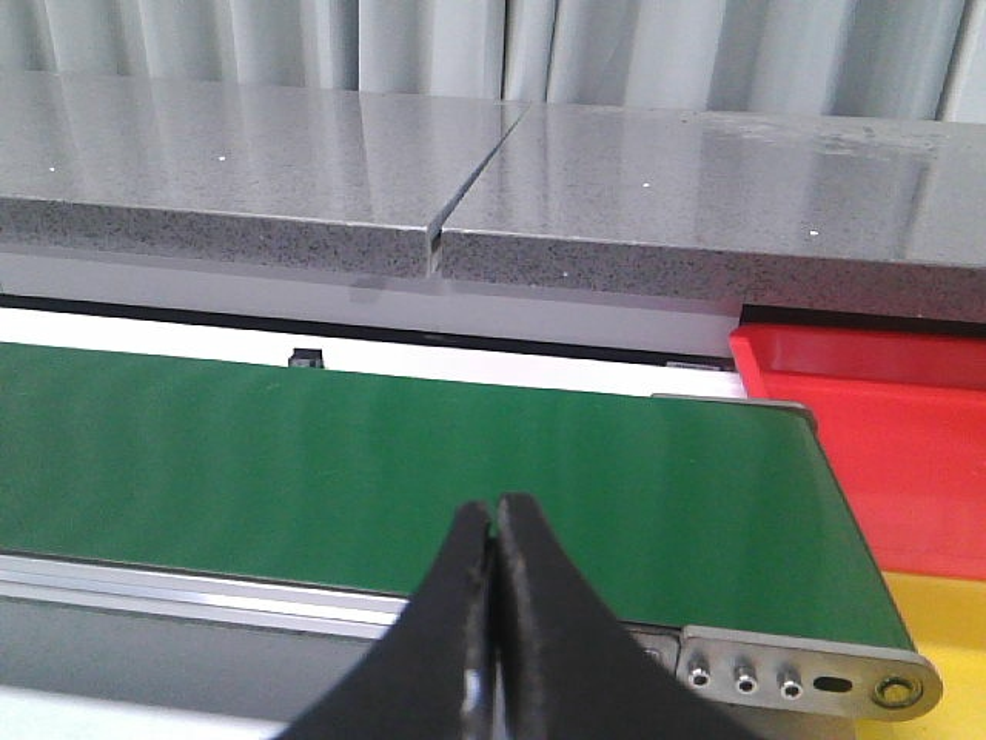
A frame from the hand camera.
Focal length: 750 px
Figure out if the end effector must move up or down in its own image frame to point at the yellow tray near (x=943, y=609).
down
how far away is the green conveyor belt from the camera in this shot
30.0 cm
Along the direction of approach, how far does the yellow tray lie ahead of the tips?
16.4 cm
what's the side-to-side gap from the fingers to the green conveyor belt
right by 8.2 cm
Sideways adjustment for the yellow tray?
right by 19.1 cm
